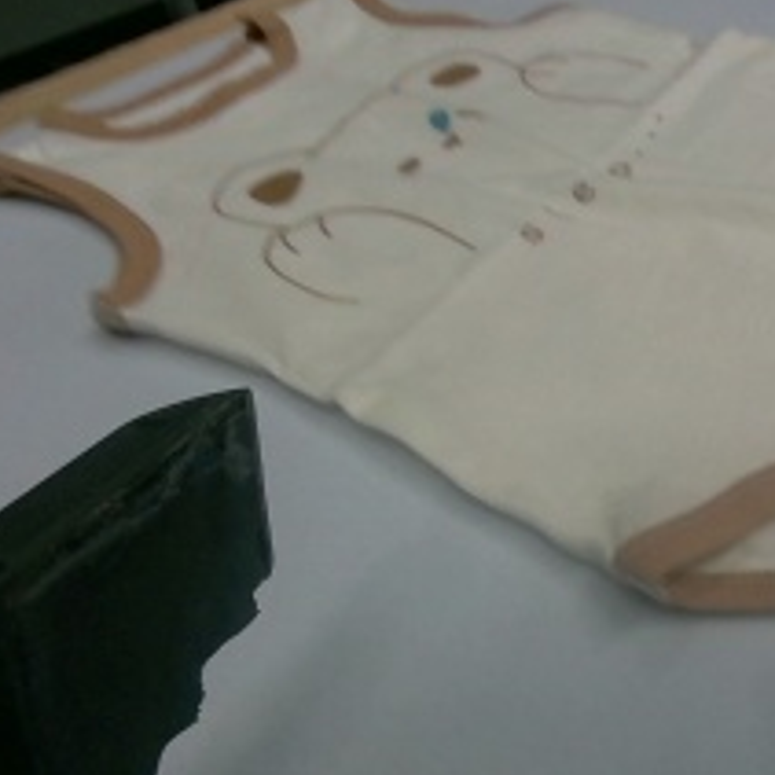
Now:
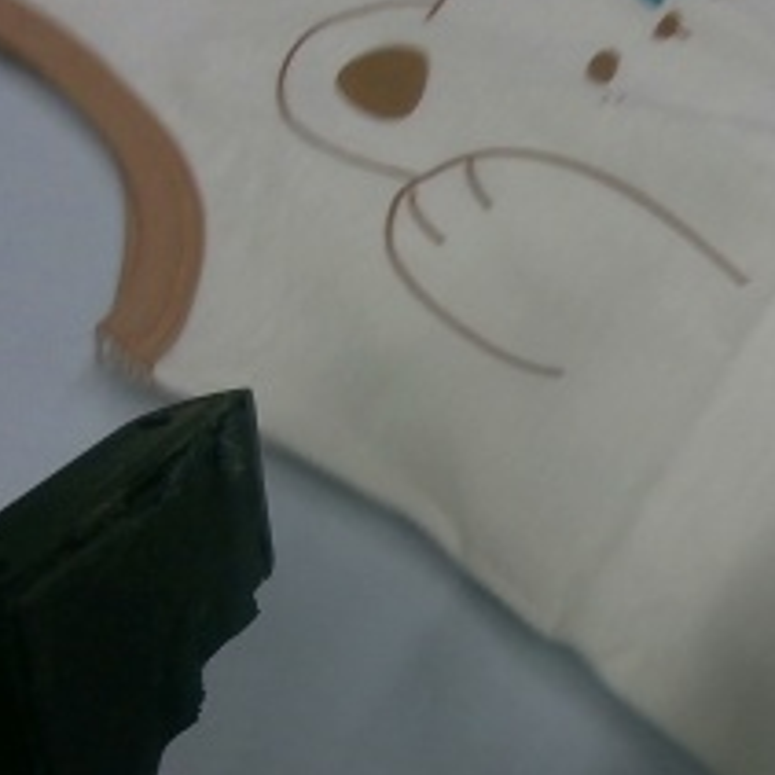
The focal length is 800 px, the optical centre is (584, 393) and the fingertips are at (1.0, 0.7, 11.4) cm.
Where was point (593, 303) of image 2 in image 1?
[382, 269]
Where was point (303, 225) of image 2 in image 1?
[218, 254]
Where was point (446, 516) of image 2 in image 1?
[274, 357]
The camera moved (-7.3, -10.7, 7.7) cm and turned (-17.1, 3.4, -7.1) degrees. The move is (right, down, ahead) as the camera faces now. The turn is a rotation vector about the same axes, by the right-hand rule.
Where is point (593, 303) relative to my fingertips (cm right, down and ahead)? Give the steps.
In image 1: (382, 269)
Lens distortion: small
Without the rotation = (382, 269) rotated by (17.1, -3.4, 7.1) degrees = (341, -32)
Parallax in y = -32 - 303 = -335 px
Pixels from centre = -32 - 393 = -425 px
Depth = (focal length · move down - pixels from centre · move ahead) / parallax = (800 · (-10.7) - (-425) · 7.7) / (-335) = (-8560 - (-3272.5)) / (-335) = -5287.5 / (-335) = 15.8 cm
Right of the camera = (x - centre x) · depth / focal length = (593 - 584) · 15.8 / 800 = 0.2 cm
Down from the camera = (y - centre y) · depth / focal length = (303 - 393) · 15.8 / 800 = -1.8 cm
Offset = (right, down, depth) - fingertips = (0.2, -1.8, 15.8) - (1.0, 0.7, 11.4) = (-0.8, -2.5, 4.4) cm
Is that point where the fingertips would close? no
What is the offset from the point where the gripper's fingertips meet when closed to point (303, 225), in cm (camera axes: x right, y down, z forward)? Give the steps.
In image 1: (218, 254)
Lens distortion: small
Without the rotation = (218, 254) rotated by (17.1, -3.4, 7.1) degrees = (151, -80)
Parallax in y = -80 - 225 = -305 px
Pixels from centre = -80 - 393 = -473 px
Depth = (focal length · move down - pixels from centre · move ahead) / parallax = (800 · (-10.7) - (-473) · 7.7) / (-305) = (-8560 - (-3642.1)) / (-305) = -4917.9 / (-305) = 16.1 cm
Right of the camera = (x - centre x) · depth / focal length = (303 - 584) · 16.1 / 800 = -5.7 cm
Down from the camera = (y - centre y) · depth / focal length = (225 - 393) · 16.1 / 800 = -3.4 cm
Offset = (right, down, depth) - fingertips = (-5.7, -3.4, 16.1) - (1.0, 0.7, 11.4) = (-6.7, -4.1, 4.7) cm
Is that point where the fingertips would close? no
